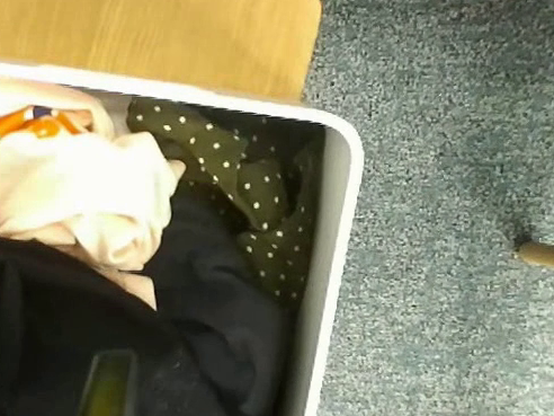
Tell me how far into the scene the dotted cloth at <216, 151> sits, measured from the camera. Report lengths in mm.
Around 552 millimetres
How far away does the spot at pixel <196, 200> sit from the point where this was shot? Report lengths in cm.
Around 57.9 centimetres
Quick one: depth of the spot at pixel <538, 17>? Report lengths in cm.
Around 131.0 centimetres
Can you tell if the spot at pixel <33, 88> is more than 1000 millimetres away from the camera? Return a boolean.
False
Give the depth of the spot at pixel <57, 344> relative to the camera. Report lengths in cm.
Around 47.2 centimetres
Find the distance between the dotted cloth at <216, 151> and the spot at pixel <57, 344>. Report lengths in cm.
Around 16.7 centimetres
